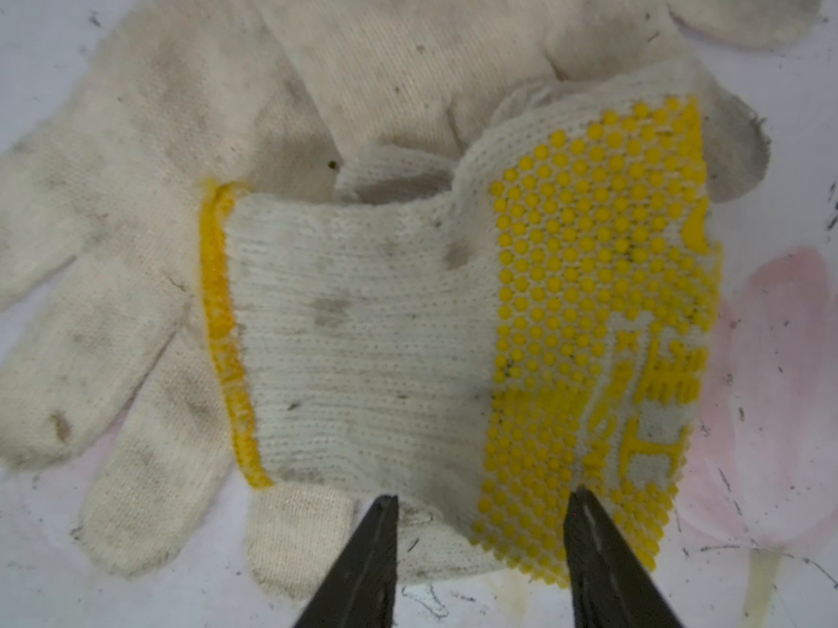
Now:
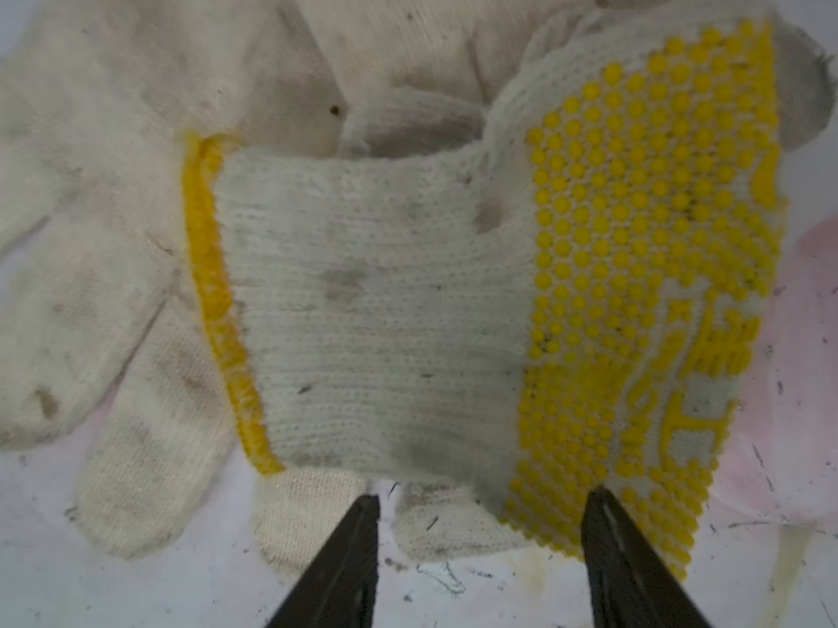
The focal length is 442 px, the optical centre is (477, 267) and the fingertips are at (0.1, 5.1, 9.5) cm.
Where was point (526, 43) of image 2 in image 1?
[493, 111]
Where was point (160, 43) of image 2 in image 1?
[183, 108]
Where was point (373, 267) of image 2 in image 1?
[356, 297]
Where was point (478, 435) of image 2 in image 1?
[448, 456]
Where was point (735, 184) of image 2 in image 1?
[667, 232]
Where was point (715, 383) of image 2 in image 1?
[666, 410]
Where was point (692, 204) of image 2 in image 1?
[631, 247]
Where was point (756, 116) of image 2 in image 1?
[682, 175]
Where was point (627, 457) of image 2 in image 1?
[589, 479]
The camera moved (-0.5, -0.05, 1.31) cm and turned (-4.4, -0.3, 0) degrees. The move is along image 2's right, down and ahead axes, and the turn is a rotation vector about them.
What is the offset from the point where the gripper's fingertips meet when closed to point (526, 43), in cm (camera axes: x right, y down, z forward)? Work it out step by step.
Match in image 1: (493, 111)
Lens distortion: small, but non-square pixels can throw off triangulation
Depth ≈ 9.3 cm
Right of the camera ≈ 1.0 cm
Down from the camera ≈ -4.4 cm
Offset = (right, down, depth) - fingertips = (1.0, -4.4, 9.3) - (0.1, 5.1, 9.5) = (0.9, -9.5, -0.2) cm
Between the fingers? no
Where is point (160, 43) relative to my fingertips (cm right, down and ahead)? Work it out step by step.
Match in image 1: (183, 108)
Lens distortion: small
Corrected for the turn = (183, 108) rotated by (4.4, 0.3, 0) degrees = (177, 69)
Parallax in y = 69 - 43 = 26 px
Pixels from centre = 69 - 267 = -198 px
Depth = (focal length · move down - pixels from centre · move ahead) / parallax = (442 · (-0.05) - (-198) · 1.31) / 26 = (-22.1 - (-259.38)) / 26 = 237.28 / 26 = 9.1 cm
Right of the camera ≈ -6.6 cm
Down from the camera ≈ -4.3 cm
Offset = (right, down, depth) - fingertips = (-6.6, -4.3, 9.1) - (0.1, 5.1, 9.5) = (-6.7, -9.4, -0.4) cm
Between the fingers? no
